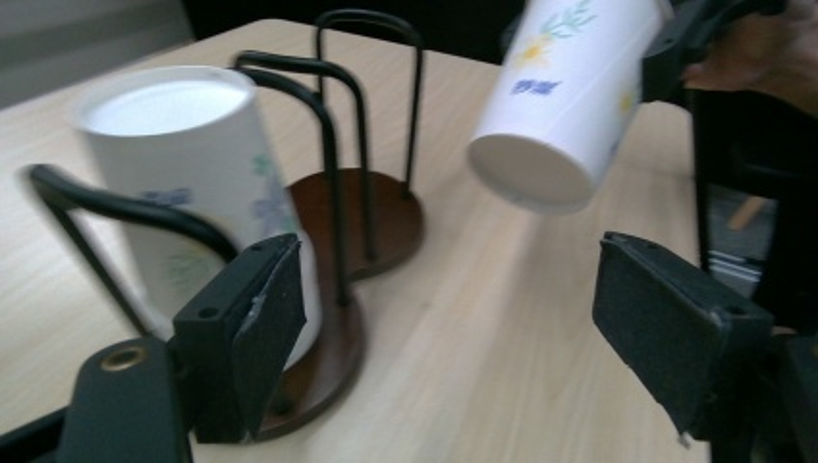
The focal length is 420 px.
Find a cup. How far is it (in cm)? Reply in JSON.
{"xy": [564, 101], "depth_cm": 14.8}
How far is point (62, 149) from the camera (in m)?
0.345
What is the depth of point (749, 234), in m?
1.271
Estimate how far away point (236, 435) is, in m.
0.066
